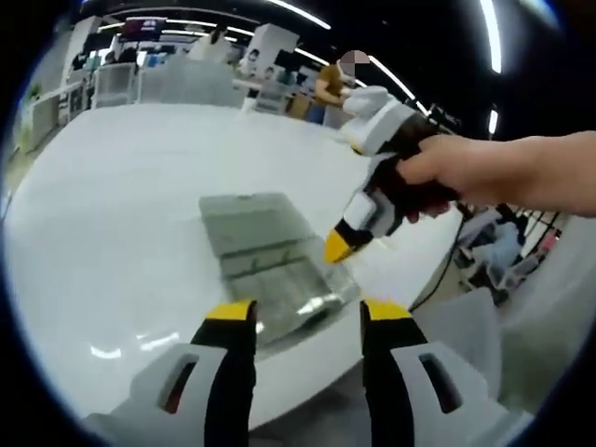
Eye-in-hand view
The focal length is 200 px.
### The surface at (310, 164) — depth (millimetres)? Roughly is fine. Reply in plain English.
The z-distance from the camera to the surface at (310, 164) is 656 mm.

### How far does the box at (285, 289) lie from the point of view of this shot (millimetres)? Roughly is fine. Reply in plain English.
As far as I can tell, the box at (285, 289) is 269 mm from the camera.

### Has the surface at (201, 149) got more than 250 mm of space between it and the camera? (yes/no)
Yes

### Farther one, the surface at (316, 48) or the surface at (165, 198)? Reply in plain English.
Between the surface at (316, 48) and the surface at (165, 198), the greater distance from the camera belongs to the surface at (316, 48).

### How far is the surface at (372, 99) from where the picture was taken (millimetres)? Roughly is fine. Reply in plain English.
As far as I can tell, the surface at (372, 99) is 159 mm from the camera.

